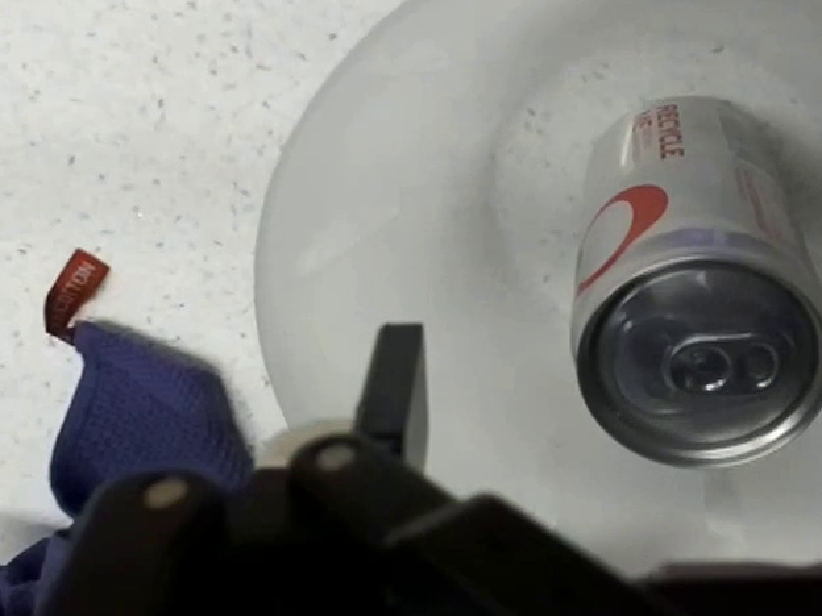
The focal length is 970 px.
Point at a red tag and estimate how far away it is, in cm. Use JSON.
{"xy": [77, 283], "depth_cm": 33.1}
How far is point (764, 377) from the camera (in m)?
0.210
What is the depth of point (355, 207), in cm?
22.6
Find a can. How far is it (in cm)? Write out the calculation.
Pixel: (702, 329)
Edge pixels: (575, 281), (818, 281)
Apparent size = 818 - 575 = 243 px
Physical size ~ 5.3 cm
Distance from the camera = focal length * physical size / apparent size = 970 * 5.3 / 243 = 21.2 cm
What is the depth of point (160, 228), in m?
0.323
